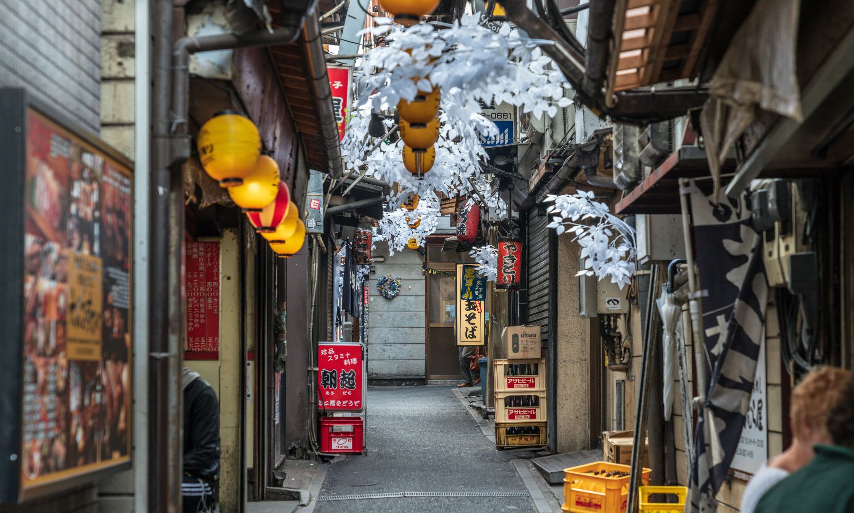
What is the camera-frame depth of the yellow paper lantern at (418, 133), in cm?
763.3
